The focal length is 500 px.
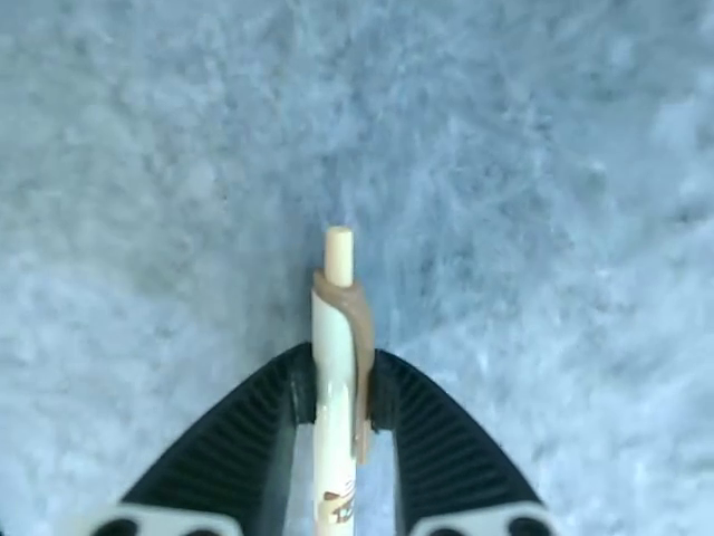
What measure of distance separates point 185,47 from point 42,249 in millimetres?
57

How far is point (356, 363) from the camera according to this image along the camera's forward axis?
11.4 cm

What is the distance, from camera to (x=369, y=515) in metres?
0.152

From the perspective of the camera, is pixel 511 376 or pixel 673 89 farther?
pixel 511 376

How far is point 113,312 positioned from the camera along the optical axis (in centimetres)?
12.0

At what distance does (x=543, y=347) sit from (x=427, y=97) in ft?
0.214

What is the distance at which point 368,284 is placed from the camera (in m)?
0.114

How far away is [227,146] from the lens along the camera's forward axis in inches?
3.95

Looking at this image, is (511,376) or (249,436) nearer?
(249,436)

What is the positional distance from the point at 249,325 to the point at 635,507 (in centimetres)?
12.2

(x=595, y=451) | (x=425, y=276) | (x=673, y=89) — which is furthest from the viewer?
(x=595, y=451)

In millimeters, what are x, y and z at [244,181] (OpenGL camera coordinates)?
(-26, 18, -104)

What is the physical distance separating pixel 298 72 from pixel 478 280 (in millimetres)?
58

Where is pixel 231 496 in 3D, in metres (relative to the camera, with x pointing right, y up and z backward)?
(-0.022, -0.037, -0.081)

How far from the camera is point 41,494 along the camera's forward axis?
152mm

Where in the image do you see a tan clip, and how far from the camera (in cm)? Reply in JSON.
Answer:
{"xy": [336, 303], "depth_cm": 11.0}

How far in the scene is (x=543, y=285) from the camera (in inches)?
4.45

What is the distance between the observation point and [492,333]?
0.392 ft
